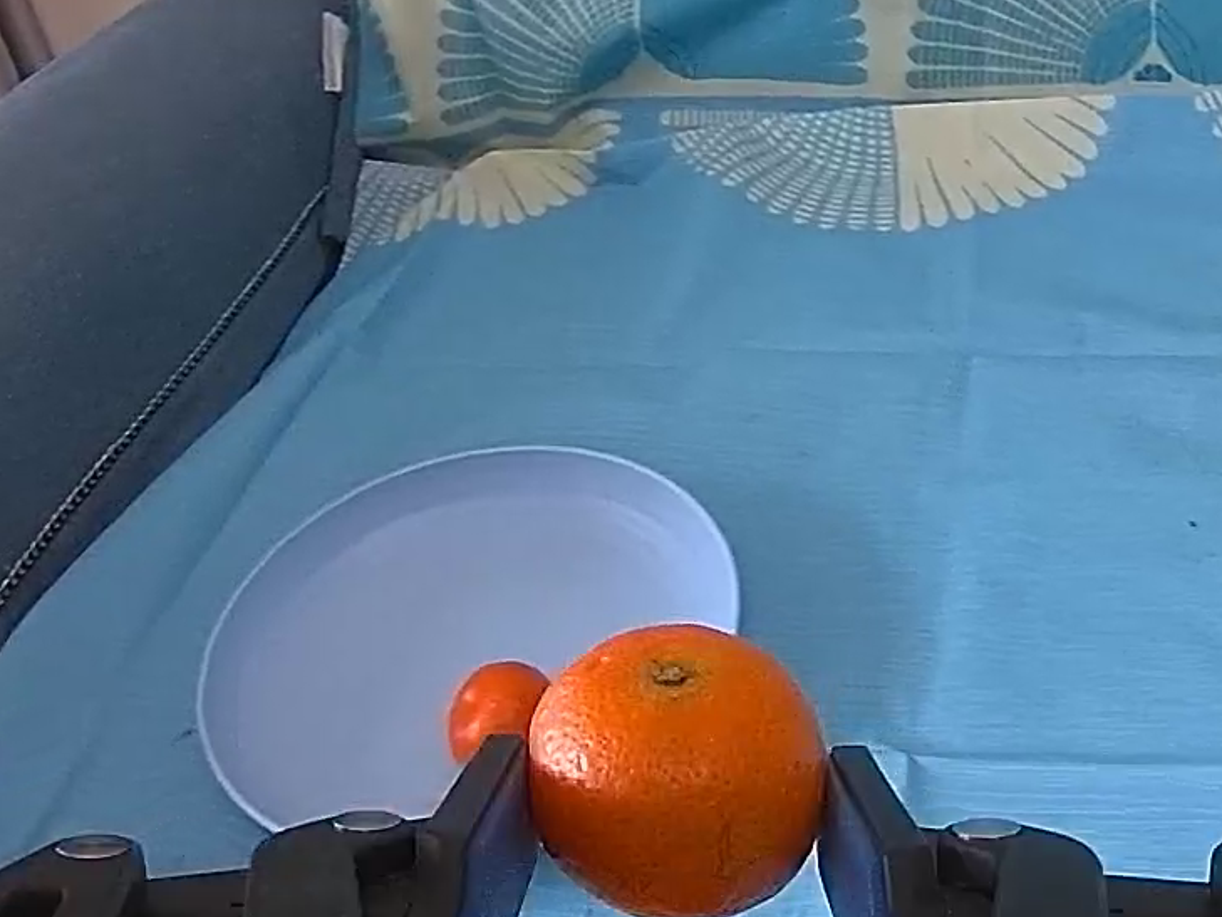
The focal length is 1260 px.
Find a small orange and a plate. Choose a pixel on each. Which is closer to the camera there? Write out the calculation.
Small orange: at (671, 756), depth ≈ 12.7 cm
Plate: at (446, 567), depth ≈ 48.0 cm
Comparison: 12.7 < 48.0
Answer: small orange
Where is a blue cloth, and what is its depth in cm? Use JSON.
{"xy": [1014, 468], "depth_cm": 47.5}
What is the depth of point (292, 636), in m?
0.46
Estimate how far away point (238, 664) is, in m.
0.44
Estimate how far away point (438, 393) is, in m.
0.58
